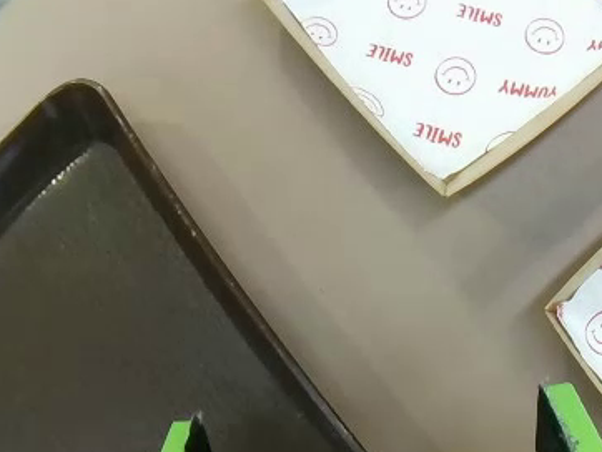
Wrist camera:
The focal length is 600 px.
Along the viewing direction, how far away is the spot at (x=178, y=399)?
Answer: The depth is 10.0 in.
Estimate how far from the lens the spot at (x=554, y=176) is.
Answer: Around 9.2 in.
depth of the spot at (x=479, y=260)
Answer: That's 9.3 in.
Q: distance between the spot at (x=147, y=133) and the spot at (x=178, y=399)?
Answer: Estimated: 4.9 in.
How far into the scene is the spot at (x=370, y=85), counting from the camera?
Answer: About 10.1 in from the camera.
